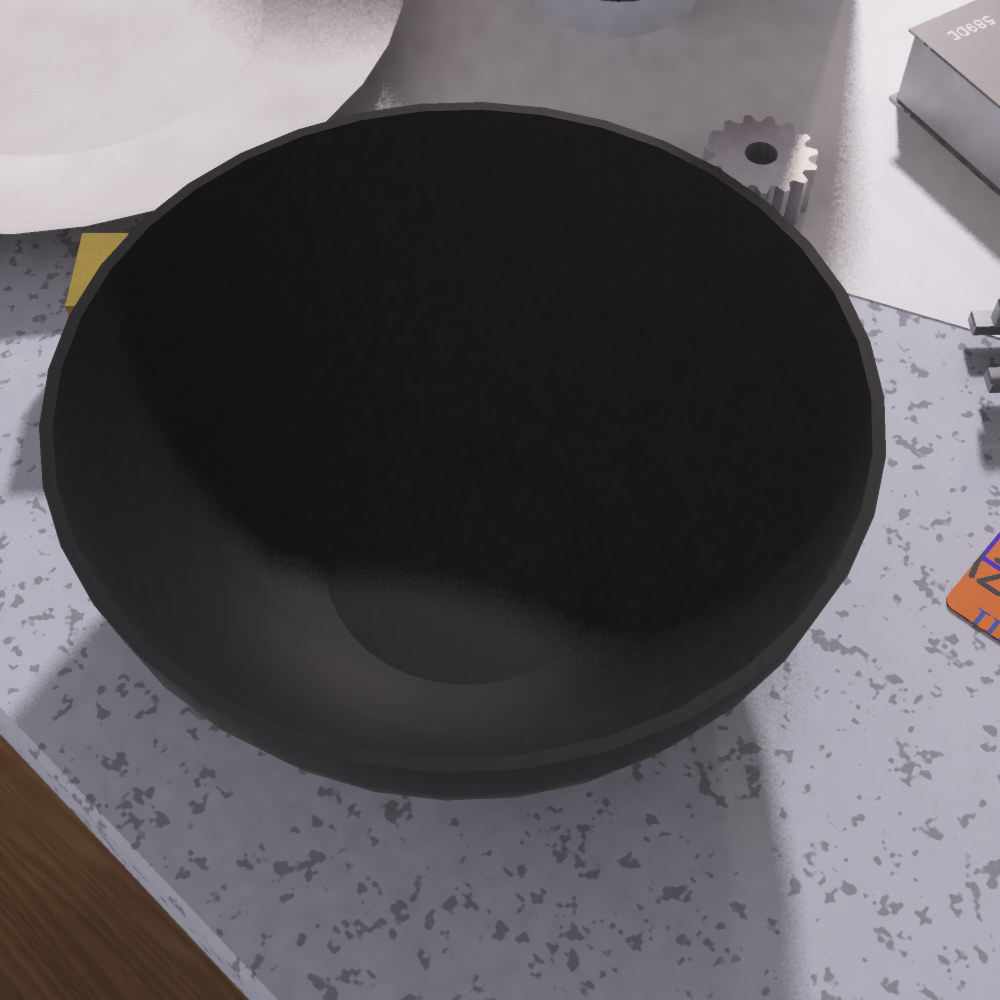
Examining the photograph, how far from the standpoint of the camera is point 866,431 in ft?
1.078

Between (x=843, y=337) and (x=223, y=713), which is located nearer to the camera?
(x=223, y=713)

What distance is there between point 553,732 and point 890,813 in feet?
0.280

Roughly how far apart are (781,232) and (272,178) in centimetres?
13.2

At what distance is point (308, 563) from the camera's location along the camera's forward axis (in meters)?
0.390

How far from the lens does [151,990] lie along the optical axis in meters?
1.164

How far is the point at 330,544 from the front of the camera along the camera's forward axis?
39.5 centimetres

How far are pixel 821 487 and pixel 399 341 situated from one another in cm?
13.2

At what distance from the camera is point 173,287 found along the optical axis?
1.225ft

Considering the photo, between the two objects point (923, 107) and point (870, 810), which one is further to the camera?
point (923, 107)

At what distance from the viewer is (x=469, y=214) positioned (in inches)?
15.93

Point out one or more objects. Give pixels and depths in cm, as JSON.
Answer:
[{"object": "gear", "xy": [766, 162], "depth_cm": 47.0}]

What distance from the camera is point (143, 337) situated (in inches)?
14.46

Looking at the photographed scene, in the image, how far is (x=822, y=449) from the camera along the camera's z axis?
35.3cm

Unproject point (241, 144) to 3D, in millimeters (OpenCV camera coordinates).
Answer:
(-83, -113, 465)

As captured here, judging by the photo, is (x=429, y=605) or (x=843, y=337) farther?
(x=429, y=605)

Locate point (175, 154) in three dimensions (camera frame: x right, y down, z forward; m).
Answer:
(-0.104, -0.111, 0.469)

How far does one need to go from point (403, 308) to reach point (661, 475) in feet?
0.286
